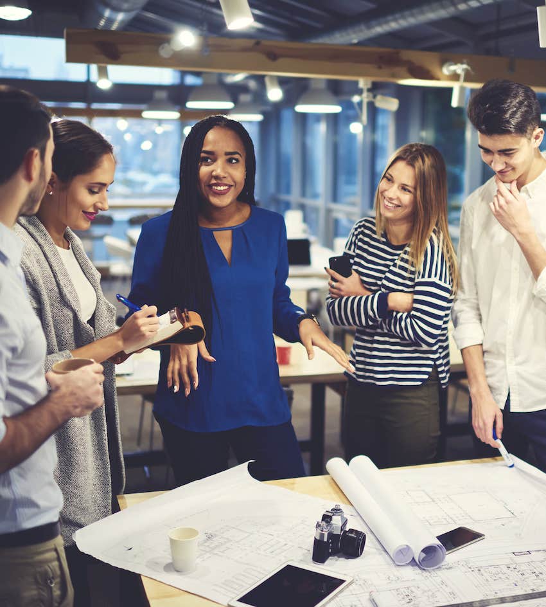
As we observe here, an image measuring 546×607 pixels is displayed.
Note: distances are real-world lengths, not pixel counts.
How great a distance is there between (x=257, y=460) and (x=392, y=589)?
715mm

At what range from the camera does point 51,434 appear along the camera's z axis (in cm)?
125

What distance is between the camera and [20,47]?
1173 cm

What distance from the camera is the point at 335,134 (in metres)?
11.2

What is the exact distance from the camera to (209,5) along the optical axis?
9.05 m

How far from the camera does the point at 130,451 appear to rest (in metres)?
4.54

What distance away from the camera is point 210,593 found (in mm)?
1435

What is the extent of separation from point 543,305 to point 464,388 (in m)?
2.39

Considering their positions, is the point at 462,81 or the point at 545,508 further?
the point at 462,81

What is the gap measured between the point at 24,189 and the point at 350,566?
1038 millimetres

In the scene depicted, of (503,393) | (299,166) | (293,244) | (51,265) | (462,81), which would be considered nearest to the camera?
(51,265)

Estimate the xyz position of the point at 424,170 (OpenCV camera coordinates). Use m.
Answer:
(0.50, -0.44, 2.32)

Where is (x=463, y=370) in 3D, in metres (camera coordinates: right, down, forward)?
(0.98, 0.34, 3.59)

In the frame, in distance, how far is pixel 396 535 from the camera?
5.15 ft

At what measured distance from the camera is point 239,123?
6.91 ft

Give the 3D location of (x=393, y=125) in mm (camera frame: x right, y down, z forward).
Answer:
(1523, -2245, 8836)

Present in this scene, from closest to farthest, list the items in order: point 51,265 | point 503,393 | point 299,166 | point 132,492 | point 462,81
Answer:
point 51,265, point 503,393, point 132,492, point 462,81, point 299,166

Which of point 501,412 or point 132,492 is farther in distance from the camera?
point 132,492

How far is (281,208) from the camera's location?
1413cm

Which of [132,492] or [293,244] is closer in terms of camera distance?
[132,492]

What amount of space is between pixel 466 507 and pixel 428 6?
4.93 metres

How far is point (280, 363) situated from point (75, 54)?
2.09 meters

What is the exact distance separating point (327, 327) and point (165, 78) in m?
7.36
